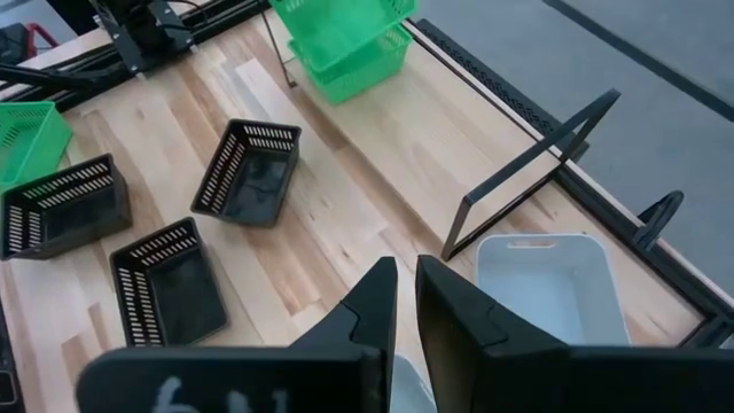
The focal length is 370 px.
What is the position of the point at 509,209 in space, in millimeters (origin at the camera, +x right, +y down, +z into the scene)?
(189, 0, 508)

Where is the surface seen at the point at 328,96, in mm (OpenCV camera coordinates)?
(-62, -165, 548)

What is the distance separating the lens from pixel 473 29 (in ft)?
6.180

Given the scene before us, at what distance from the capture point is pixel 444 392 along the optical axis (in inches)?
3.21

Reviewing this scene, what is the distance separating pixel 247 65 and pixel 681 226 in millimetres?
1533

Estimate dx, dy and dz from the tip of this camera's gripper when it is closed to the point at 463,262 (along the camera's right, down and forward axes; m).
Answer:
(0.111, 0.051, 0.381)

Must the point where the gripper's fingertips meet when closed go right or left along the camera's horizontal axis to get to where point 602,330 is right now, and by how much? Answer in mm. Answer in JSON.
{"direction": "right", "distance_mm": 240}

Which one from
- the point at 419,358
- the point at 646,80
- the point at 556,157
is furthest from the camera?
the point at 646,80

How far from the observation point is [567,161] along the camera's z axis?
515 mm

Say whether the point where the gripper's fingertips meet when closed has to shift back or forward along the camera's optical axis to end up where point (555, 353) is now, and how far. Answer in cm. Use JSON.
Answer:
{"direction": "back", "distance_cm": 6.9}

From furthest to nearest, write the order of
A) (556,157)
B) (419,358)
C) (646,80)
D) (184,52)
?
(646,80) > (184,52) > (556,157) > (419,358)

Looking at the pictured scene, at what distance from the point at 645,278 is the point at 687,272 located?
4.5 centimetres

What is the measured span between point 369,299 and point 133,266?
1.730 feet

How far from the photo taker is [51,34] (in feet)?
6.156

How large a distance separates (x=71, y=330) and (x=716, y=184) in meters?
1.953

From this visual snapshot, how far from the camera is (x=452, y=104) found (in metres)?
0.551

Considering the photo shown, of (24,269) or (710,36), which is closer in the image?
(24,269)

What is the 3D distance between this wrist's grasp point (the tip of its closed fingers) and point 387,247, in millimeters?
400

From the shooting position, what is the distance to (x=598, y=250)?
405 millimetres

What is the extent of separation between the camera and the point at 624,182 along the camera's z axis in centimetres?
142.7

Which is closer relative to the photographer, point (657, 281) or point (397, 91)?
point (657, 281)

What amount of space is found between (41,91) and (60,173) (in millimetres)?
250

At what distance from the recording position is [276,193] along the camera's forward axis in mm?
555

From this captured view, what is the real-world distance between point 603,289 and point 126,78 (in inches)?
32.72

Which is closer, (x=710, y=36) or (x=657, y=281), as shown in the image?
(x=657, y=281)

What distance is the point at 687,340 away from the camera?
1.400 ft

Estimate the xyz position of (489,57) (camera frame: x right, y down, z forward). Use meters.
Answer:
(0.566, -0.725, 1.779)
